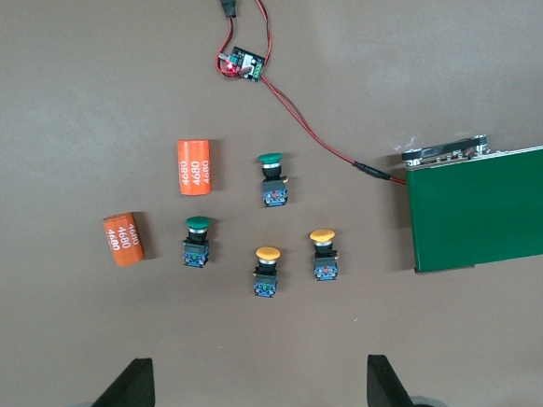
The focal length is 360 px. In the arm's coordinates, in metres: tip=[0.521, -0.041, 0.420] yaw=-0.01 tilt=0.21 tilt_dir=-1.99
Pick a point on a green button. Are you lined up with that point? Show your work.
Green button: at (199, 223)
Going straight down, the gripper lands at: (300, 192)
Gap right in the picture ≈ -0.161 m
Gap up in the picture ≈ -0.043 m
Picture right, in the arm's axes = (cos(yaw), sin(yaw)) = (cos(-0.01), sin(-0.01)) = (1.000, -0.010)
Picture up, in the arm's axes = (-sin(yaw), cos(yaw)) = (0.010, 1.000)
Move = gap right × picture right + gap up × picture up = -0.161 × (1.000, -0.010) + (-0.043) × (0.010, 1.000) = (-0.161, -0.041) m
New position = tip + move = (0.521, -0.041) + (-0.161, -0.041) = (0.360, -0.082) m
Distance to move = √((-0.161)² + (-0.041)²) = 0.166 m
Lined up (within 0.02 m)? 0.166 ≥ 0.02, so no
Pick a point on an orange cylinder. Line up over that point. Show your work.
Orange cylinder: at (194, 182)
Going straight down, the gripper lands at: (300, 192)
Gap right in the picture ≈ -0.156 m
Gap up in the picture ≈ 0.025 m
Picture right, in the arm's axes = (cos(yaw), sin(yaw)) = (cos(-0.01), sin(-0.01)) = (1.000, -0.010)
Picture up, in the arm's axes = (-sin(yaw), cos(yaw)) = (0.010, 1.000)
Move = gap right × picture right + gap up × picture up = -0.156 × (1.000, -0.010) + 0.025 × (0.010, 1.000) = (-0.156, 0.027) m
New position = tip + move = (0.521, -0.041) + (-0.156, 0.027) = (0.365, -0.014) m
Distance to move = √((-0.156)² + 0.027²) = 0.158 m
Lined up to begin with (within 0.02 m)? 0.158 ≥ 0.02, so no
